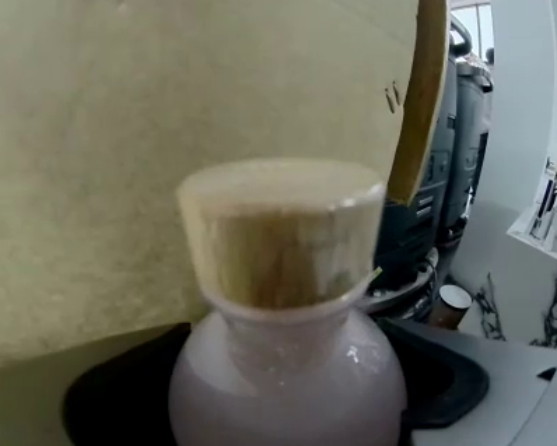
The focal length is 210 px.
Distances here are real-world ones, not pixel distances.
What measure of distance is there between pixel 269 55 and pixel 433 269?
1085 mm

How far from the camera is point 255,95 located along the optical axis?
0.07 m

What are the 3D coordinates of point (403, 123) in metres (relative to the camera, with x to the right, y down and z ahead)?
(0.101, -0.080, 0.145)

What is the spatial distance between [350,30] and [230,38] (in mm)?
53

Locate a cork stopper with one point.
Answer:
(280,231)

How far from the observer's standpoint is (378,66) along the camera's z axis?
0.277ft

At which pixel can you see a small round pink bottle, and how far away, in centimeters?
(287, 411), 5.5 centimeters

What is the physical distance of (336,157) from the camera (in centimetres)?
10.1

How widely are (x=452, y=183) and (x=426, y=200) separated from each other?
1.595 ft

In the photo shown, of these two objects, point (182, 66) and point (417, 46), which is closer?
point (182, 66)

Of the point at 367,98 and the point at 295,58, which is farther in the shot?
the point at 367,98

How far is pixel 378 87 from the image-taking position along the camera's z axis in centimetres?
9.1

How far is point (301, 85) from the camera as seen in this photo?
74mm

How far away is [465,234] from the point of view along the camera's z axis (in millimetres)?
777

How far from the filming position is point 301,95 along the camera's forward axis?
0.08m

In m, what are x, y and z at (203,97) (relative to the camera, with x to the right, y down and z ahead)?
(-0.025, -0.042, 0.062)

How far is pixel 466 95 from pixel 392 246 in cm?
87.8

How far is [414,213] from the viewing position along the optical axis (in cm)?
62.1

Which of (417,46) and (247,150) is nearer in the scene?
(247,150)
